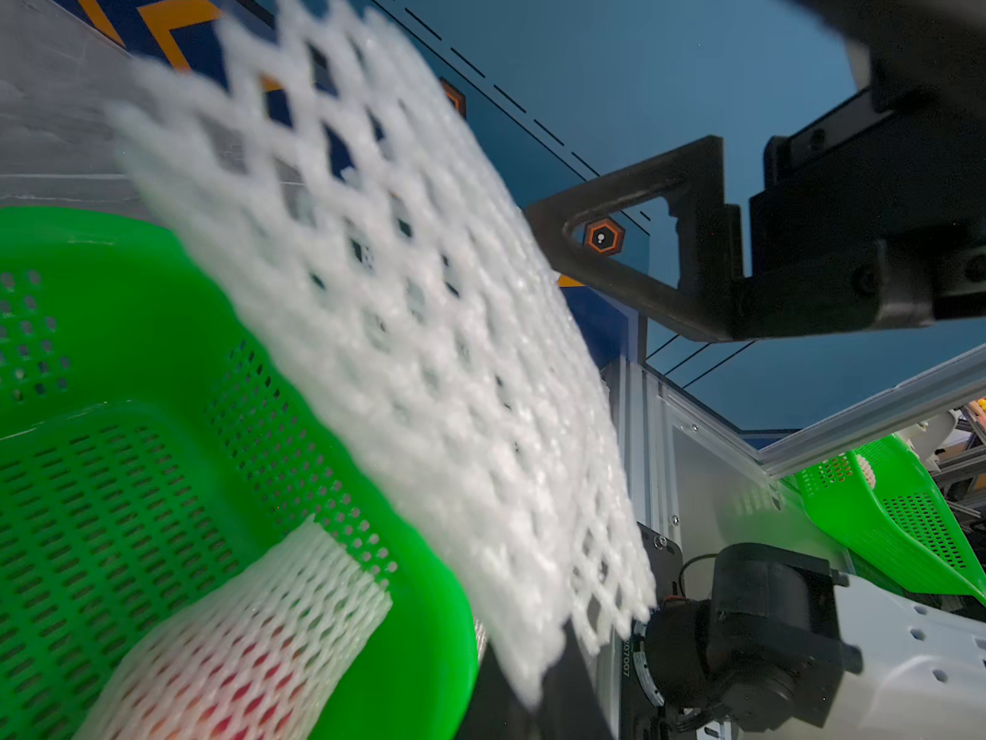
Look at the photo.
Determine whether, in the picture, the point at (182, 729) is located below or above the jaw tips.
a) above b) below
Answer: b)
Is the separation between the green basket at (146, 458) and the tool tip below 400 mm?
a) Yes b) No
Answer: a)
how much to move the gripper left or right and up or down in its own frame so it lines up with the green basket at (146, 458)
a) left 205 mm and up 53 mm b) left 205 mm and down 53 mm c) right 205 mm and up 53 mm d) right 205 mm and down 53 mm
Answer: b)
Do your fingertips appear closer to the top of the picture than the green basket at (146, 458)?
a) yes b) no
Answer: b)
